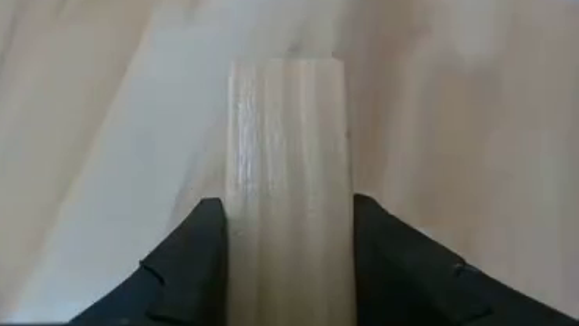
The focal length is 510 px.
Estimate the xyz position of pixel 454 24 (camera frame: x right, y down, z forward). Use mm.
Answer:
(89, -76, 283)

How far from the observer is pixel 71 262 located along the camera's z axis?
0.191 meters

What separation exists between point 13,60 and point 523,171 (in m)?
0.245

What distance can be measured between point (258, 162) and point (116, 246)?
12.4 centimetres

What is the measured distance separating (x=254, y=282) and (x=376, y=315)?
0.84 inches

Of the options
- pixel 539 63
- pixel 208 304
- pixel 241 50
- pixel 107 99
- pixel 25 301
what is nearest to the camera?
pixel 208 304

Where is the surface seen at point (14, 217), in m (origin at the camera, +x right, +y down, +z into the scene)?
(-0.109, 0.022, 0.191)

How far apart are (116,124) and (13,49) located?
6.1cm

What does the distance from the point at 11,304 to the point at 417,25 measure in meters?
0.233

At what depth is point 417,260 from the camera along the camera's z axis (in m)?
0.078

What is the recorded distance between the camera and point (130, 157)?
0.212 metres

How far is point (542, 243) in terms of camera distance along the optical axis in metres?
0.242

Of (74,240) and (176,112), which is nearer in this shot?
(74,240)

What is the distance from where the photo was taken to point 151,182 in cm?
21.0

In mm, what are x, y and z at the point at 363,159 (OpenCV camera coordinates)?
(33, -2, 238)

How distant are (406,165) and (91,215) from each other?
0.141 metres

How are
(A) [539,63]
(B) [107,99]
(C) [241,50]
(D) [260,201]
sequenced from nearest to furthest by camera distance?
(D) [260,201], (B) [107,99], (C) [241,50], (A) [539,63]

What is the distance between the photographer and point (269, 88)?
99mm

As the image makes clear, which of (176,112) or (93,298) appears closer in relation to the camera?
(93,298)

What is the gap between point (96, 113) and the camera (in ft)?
0.707

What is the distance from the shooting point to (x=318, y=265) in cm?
9.2

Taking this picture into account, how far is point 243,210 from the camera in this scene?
94mm

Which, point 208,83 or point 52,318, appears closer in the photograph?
point 52,318
